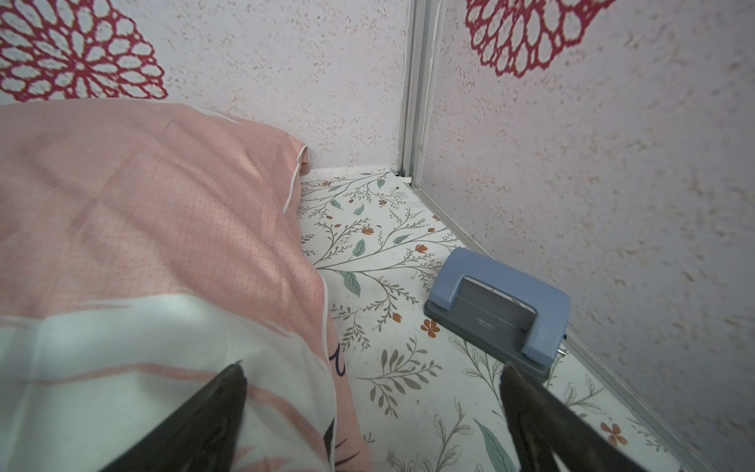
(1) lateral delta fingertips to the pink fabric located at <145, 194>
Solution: 13.7 centimetres left.
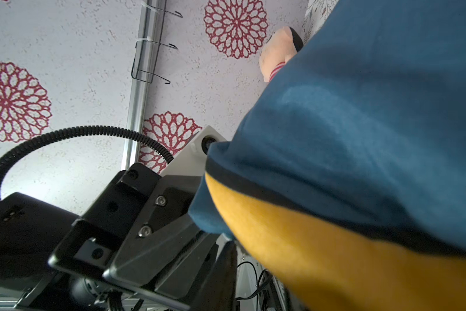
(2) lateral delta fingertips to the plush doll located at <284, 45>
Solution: 4.6 centimetres right.
